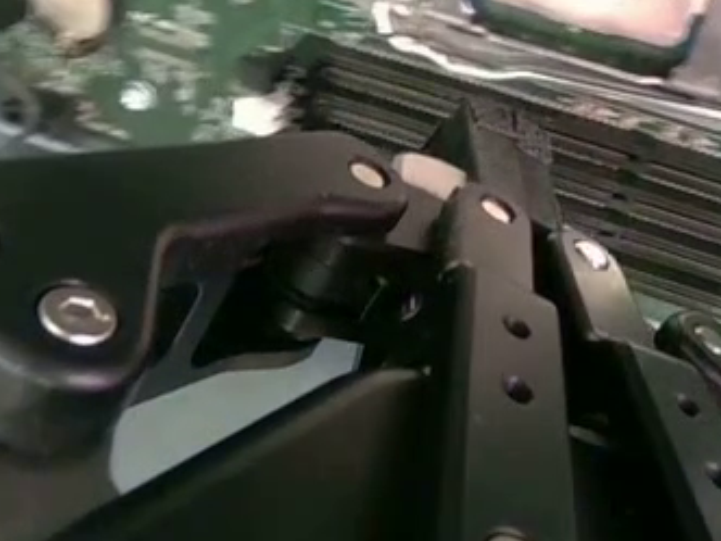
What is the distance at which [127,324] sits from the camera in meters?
0.073

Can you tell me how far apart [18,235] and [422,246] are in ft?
0.177

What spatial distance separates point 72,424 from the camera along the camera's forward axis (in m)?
0.070

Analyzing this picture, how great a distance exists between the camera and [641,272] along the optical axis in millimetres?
190

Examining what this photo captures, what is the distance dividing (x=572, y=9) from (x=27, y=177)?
10.6cm

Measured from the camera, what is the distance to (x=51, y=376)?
0.219 ft

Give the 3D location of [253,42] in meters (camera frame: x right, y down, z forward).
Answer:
(-0.024, -0.051, 0.193)

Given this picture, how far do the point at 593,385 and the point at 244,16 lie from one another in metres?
0.124

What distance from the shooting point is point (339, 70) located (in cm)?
18.5

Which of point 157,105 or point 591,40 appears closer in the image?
point 591,40

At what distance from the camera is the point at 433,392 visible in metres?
0.084

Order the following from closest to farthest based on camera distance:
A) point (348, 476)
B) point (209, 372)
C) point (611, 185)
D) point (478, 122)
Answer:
point (348, 476) → point (209, 372) → point (478, 122) → point (611, 185)

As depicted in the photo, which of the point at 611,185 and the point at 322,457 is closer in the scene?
the point at 322,457

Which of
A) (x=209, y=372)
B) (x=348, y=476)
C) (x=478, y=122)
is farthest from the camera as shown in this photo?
(x=478, y=122)

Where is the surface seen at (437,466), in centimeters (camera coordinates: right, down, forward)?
(0.6, 1.6, 7.2)

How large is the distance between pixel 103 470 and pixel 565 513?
0.038 meters

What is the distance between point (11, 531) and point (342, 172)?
0.196 ft

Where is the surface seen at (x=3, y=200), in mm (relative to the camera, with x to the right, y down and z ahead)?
(-31, -6, 78)

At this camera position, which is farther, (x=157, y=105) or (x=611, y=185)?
(x=157, y=105)

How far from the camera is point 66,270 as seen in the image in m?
0.075

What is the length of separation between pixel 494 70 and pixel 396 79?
0.023m

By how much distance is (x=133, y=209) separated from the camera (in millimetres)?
85

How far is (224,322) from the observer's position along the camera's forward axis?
105 millimetres
